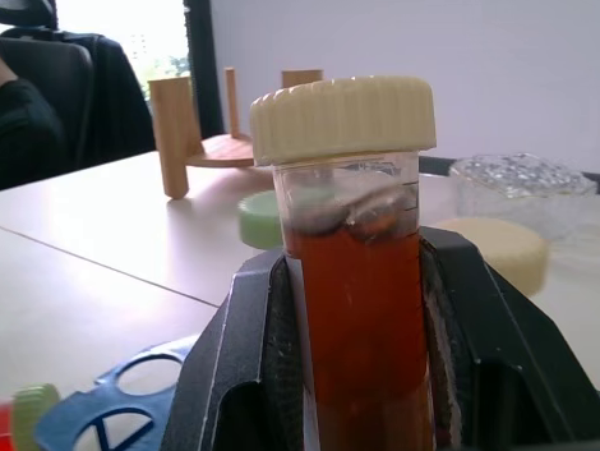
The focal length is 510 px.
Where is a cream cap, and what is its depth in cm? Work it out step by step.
Location: (358, 114)
Edges: (252, 127), (432, 109)
Span in the image = √((432 − 252)² + (127 − 109)²) = 181 px
Real span ≈ 2.9 cm
Depth = focal length × real span / span in the image = 510 × 2.9 / 181 = 8.2 cm
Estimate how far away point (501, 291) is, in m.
0.07
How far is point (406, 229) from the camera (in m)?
0.08
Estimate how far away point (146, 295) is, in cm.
34.3
